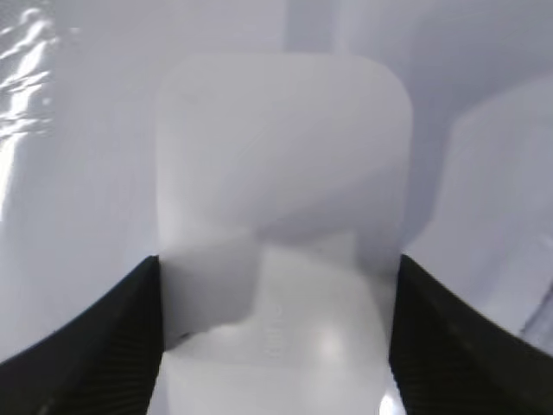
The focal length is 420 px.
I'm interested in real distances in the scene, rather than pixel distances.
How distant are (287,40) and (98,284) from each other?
153 millimetres

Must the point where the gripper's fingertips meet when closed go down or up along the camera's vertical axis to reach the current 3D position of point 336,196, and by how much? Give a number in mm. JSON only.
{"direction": "up", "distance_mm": 24}

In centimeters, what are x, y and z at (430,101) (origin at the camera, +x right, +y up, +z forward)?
(6.6, 3.9, 18.4)

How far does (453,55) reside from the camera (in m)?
0.179

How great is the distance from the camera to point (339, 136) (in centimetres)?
9.8

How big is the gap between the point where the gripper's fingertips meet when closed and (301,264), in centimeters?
1.8

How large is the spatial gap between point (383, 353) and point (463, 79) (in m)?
0.123

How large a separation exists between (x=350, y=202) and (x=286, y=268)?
2.3 cm

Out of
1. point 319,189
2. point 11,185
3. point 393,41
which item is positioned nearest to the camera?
point 319,189

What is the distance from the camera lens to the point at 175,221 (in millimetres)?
104

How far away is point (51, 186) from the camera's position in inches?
8.27

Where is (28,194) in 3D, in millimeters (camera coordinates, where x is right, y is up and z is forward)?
(-125, -1, 213)

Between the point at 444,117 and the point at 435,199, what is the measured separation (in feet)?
0.121

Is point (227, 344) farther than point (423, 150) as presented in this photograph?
No

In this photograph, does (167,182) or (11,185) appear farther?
(11,185)

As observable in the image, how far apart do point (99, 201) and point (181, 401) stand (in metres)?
0.121

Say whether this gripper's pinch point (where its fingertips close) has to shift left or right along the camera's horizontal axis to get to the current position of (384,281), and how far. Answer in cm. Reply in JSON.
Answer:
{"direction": "right", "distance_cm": 2.8}

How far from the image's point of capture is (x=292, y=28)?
182 mm

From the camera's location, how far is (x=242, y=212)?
103mm

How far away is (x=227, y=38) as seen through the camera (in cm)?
18.5

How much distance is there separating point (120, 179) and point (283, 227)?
0.129m

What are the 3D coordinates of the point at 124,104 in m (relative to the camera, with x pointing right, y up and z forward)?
(-0.071, 0.040, 0.196)

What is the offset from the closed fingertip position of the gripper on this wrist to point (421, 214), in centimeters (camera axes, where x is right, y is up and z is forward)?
(6.7, 1.5, 7.6)

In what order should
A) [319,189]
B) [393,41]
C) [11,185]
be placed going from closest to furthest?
[319,189] < [393,41] < [11,185]

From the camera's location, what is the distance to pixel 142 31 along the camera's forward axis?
188 mm

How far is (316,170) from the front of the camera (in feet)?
0.328
